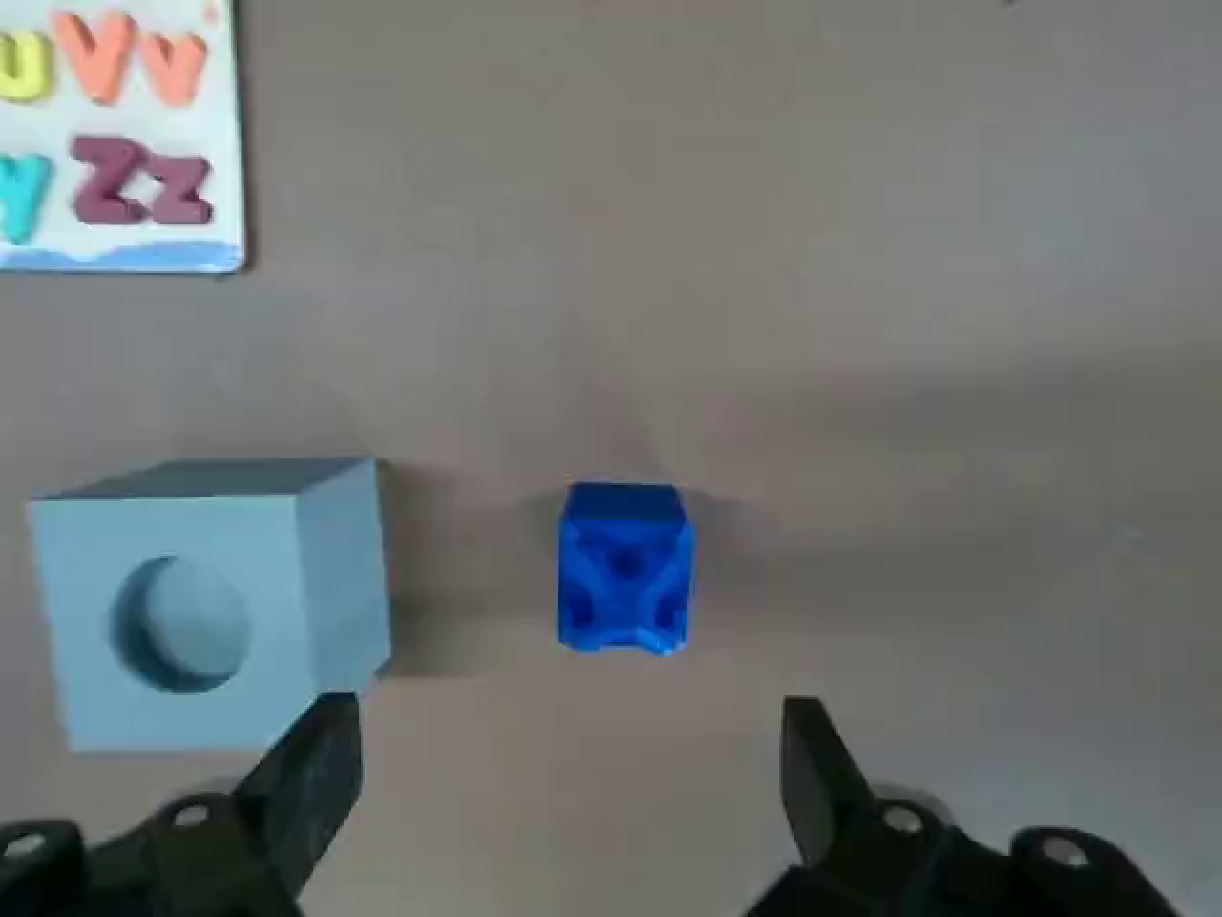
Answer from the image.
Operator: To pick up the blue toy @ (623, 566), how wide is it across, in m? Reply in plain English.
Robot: A grasp on the blue toy @ (623, 566) requires a jaw opening of about 0.045 m.
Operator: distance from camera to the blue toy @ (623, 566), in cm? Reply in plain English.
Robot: In camera coordinates, the blue toy @ (623, 566) has a depth of 24.5 cm.
